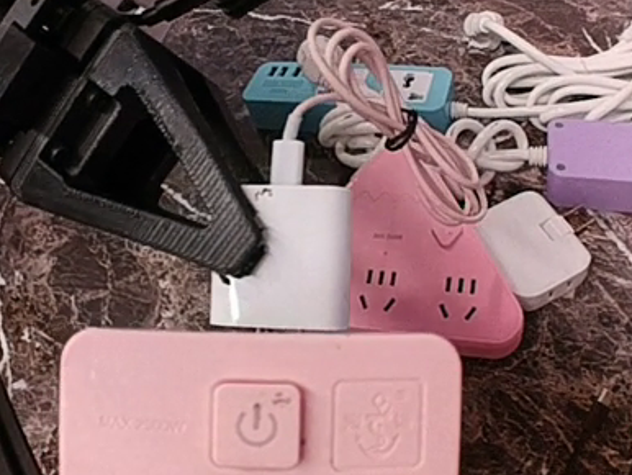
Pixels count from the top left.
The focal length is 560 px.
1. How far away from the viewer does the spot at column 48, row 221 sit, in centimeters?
43.8 centimeters
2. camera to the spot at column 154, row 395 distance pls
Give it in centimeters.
7.5 centimeters
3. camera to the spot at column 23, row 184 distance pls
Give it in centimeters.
16.0 centimeters
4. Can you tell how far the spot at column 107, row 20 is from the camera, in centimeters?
15.2 centimeters
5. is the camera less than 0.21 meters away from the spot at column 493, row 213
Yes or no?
No
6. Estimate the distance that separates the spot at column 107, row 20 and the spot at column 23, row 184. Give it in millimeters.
58 millimeters
